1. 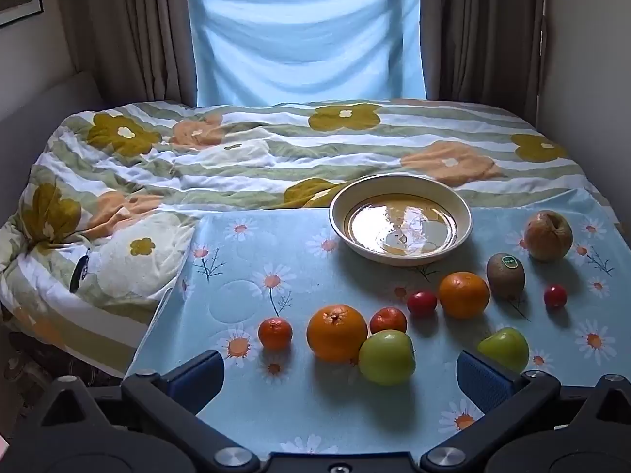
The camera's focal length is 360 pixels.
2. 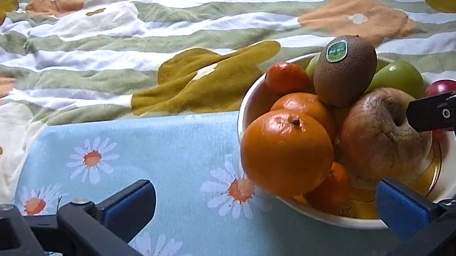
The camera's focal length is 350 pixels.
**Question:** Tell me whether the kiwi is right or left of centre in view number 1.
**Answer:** right

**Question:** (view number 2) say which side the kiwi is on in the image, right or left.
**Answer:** right

